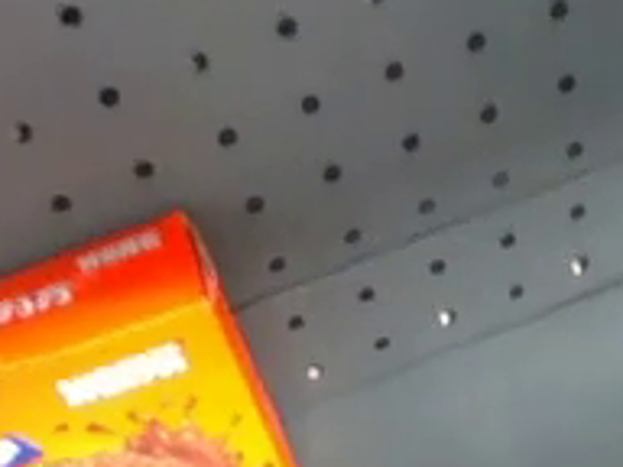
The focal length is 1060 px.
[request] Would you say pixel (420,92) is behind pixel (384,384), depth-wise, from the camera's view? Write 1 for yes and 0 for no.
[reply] 0
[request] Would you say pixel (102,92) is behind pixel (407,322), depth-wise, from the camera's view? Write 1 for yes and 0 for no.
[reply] 0
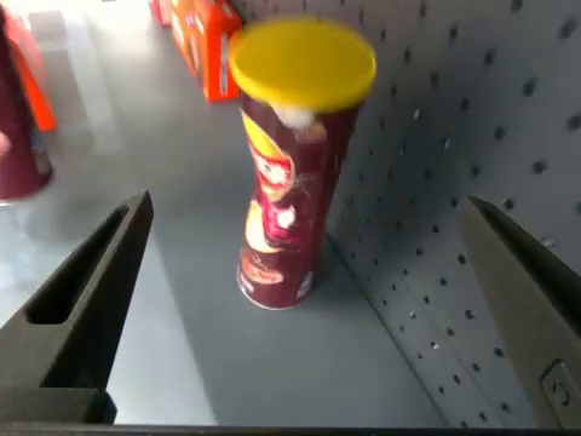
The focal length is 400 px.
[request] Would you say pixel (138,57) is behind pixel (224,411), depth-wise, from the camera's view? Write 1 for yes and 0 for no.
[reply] 1
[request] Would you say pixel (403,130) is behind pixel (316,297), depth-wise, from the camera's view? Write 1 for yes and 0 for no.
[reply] 0
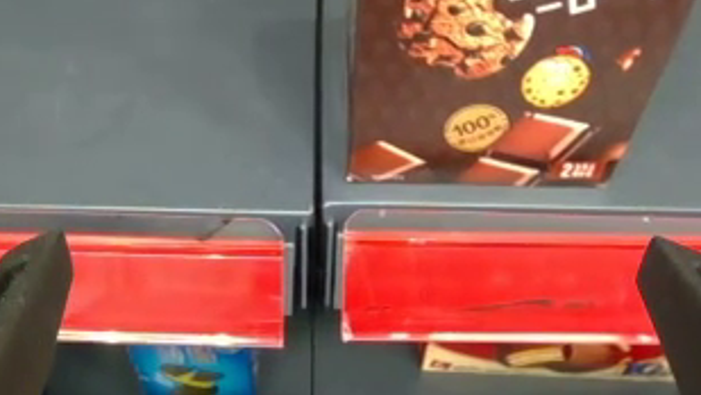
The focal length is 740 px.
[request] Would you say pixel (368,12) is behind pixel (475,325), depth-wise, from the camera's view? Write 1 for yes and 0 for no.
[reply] 0
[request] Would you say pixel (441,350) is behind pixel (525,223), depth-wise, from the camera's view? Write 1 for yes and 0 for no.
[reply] 1
